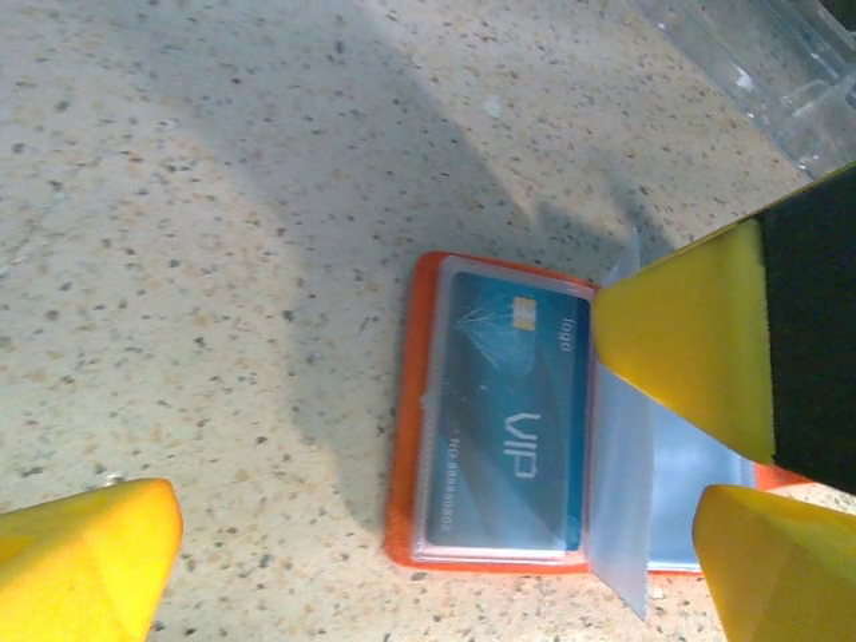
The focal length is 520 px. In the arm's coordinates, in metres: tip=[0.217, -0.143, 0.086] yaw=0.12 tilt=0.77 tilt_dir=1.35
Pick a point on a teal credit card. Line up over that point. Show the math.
Teal credit card: pixel (508, 415)
Going straight down, the gripper lands at: (360, 482)
Gap right in the image: about 0.044 m
Gap up in the image: about 0.021 m
Image right, in the arm's axes = (cos(yaw), sin(yaw)) = (cos(0.12), sin(0.12)) = (0.993, 0.120)
Image up, in the arm's axes = (-sin(yaw), cos(yaw)) = (-0.120, 0.993)
Move = gap right * image right + gap up * image up = 0.044 * (0.993, 0.120) + 0.021 * (-0.120, 0.993) = (0.041, 0.026) m
Goal = tip + move = (0.217, -0.143) + (0.041, 0.026) = (0.258, -0.117) m
Length of the move = sqrt(0.041^2 + 0.026^2) = 0.049 m
Lined up before the move (within 0.02 m)? 0.049 >= 0.02, so no
